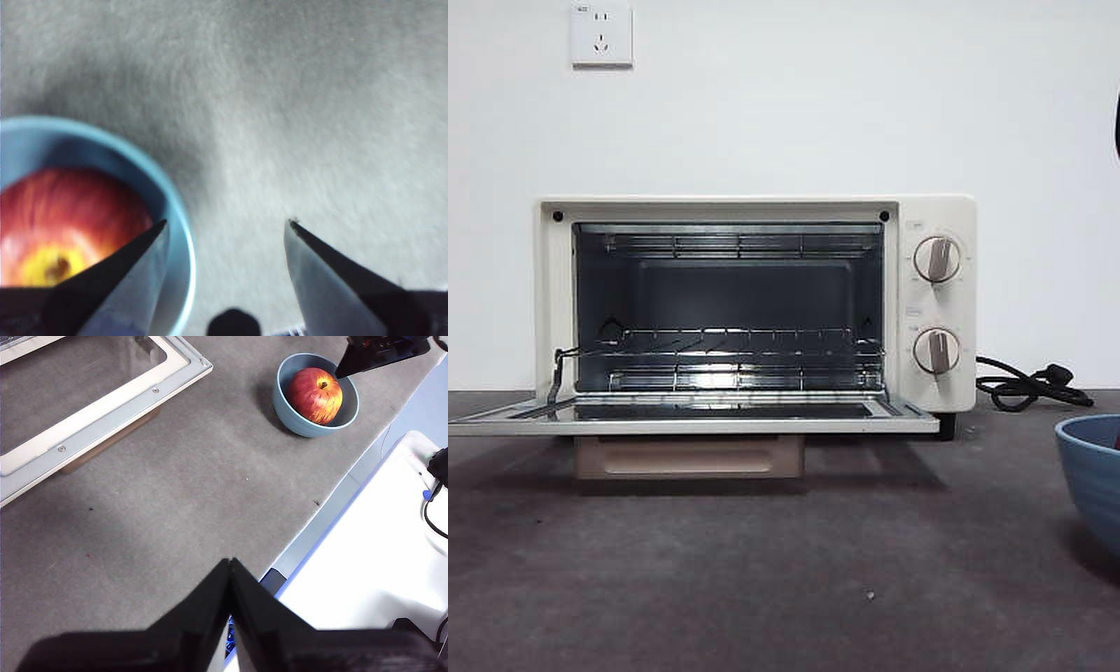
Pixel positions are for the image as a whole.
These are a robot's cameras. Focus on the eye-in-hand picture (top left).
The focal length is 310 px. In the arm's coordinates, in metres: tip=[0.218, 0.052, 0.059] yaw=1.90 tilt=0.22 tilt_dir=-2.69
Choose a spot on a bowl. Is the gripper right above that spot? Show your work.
Bowl: pixel (177, 231)
Going straight down, the gripper lands at: (231, 196)
Offset right in the picture ≈ -0.025 m
Offset up in the picture ≈ -0.009 m
Picture right, in the arm's axes = (cos(yaw), sin(yaw)) = (cos(1.90), sin(1.90)) = (-0.323, 0.946)
Picture up, in the arm's axes = (-sin(yaw), cos(yaw)) = (-0.946, -0.323)
Move = offset right × picture right + offset up × picture up = -0.025 × (-0.323, 0.946) + (-0.009) × (-0.946, -0.323) = (0.017, -0.021) m
Goal = tip + move = (0.218, 0.052) + (0.017, -0.021) = (0.235, 0.031) m
Length of the move = √(0.017² + (-0.021)²) = 0.027 m
Lined up (within 0.02 m)? 0.027 ≥ 0.02, so no
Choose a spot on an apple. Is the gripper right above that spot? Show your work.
Apple: pixel (63, 223)
Going straight down, the gripper lands at: (231, 196)
Offset right in the picture ≈ -0.064 m
Offset up in the picture ≈ 0.004 m
Picture right, in the arm's axes = (cos(yaw), sin(yaw)) = (cos(1.90), sin(1.90)) = (-0.323, 0.946)
Picture up, in the arm's axes = (-sin(yaw), cos(yaw)) = (-0.946, -0.323)
Move = offset right × picture right + offset up × picture up = -0.064 × (-0.323, 0.946) + 0.004 × (-0.946, -0.323) = (0.017, -0.062) m
Goal = tip + move = (0.218, 0.052) + (0.017, -0.062) = (0.235, -0.010) m
Length of the move = √(0.017² + (-0.062)²) = 0.064 m
Lined up (within 0.02 m)? 0.064 ≥ 0.02, so no
